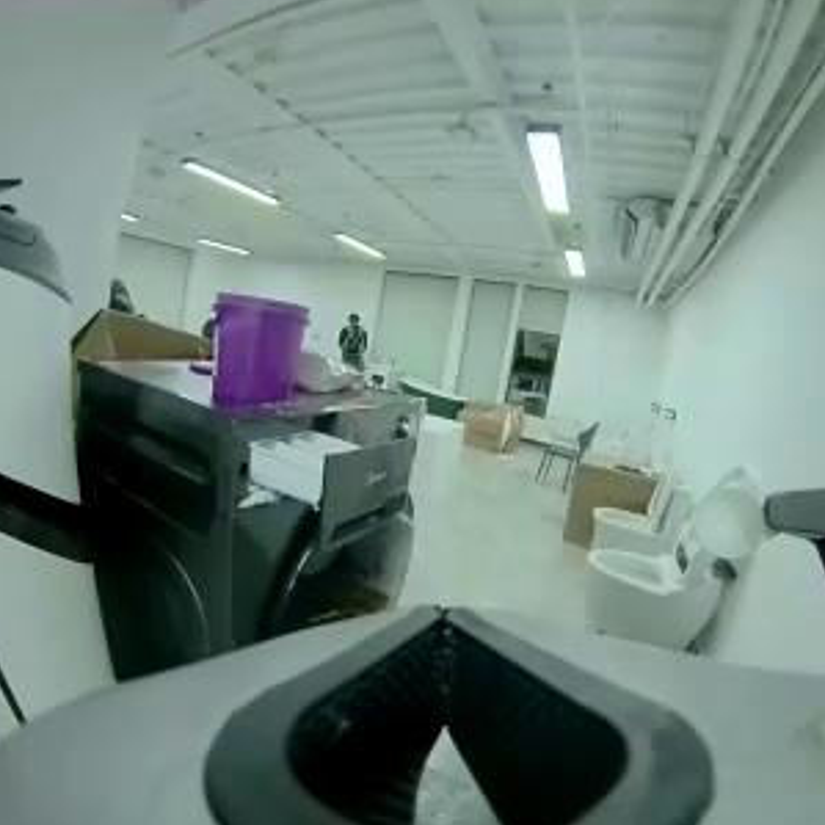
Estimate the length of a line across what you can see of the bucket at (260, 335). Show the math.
Real size ≈ 13.3 cm
Edges: (217, 348), (300, 351)
Size in the image = √((300 - 217)² + (351 - 348)²) = 83 px
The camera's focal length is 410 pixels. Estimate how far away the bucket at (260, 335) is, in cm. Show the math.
Depth = focal length · real size / size in the image = 410 · 13.3 / 83 = 65.7 cm
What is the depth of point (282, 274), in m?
4.758
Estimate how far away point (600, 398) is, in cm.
450.2
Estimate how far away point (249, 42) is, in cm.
184.8
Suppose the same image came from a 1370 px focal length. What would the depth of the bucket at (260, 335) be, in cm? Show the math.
Depth = focal length · real size / size in the image = 1370 · 13.3 / 83 = 219.5 cm
